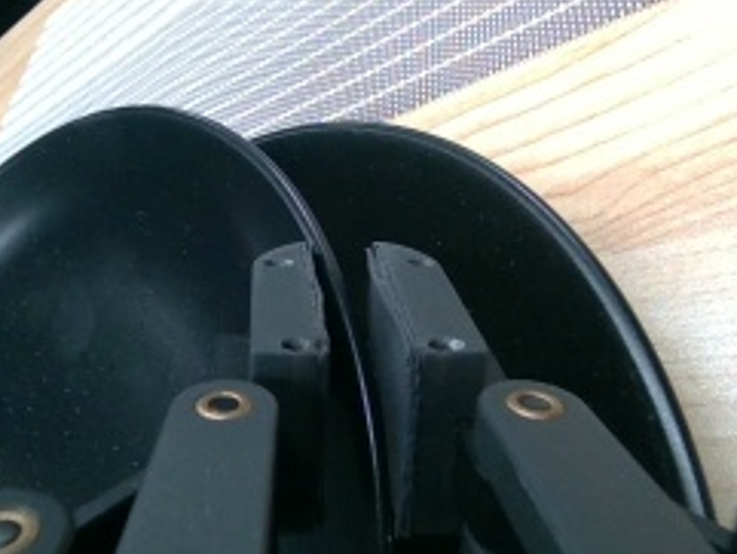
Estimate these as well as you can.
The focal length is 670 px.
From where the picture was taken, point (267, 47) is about 28.1 centimeters away.
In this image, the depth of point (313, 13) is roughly 26.9 centimeters.
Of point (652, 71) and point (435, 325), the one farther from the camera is point (652, 71).
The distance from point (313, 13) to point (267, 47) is 2.6 centimeters.
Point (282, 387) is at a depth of 7.6 centimeters.
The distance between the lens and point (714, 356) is 12.8 centimeters.
